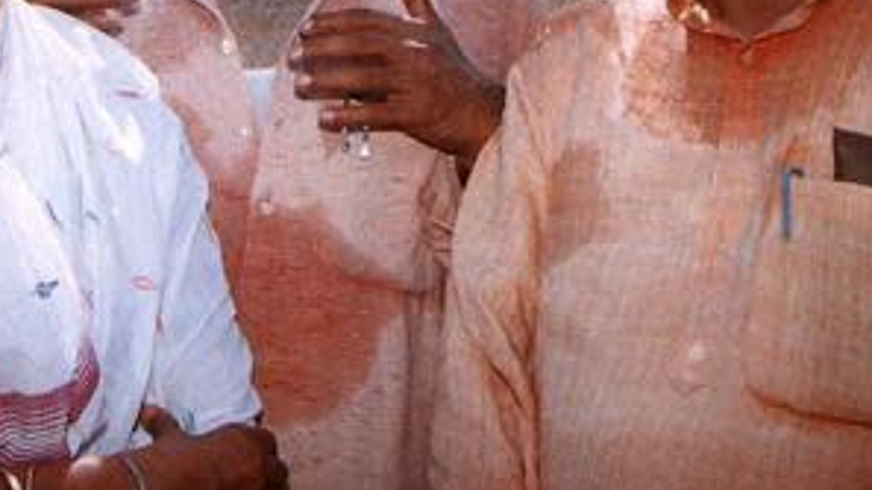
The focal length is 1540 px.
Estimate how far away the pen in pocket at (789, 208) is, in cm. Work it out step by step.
Endpoints: (796, 167), (783, 239)
True size ≈ 12.1 cm
Apparent size = √((796 − 783)² + (239 − 167)²) = 73 px
Distance from the camera = focal length × true size / apparent size = 1540 × 12.1 / 73 = 255.3 cm
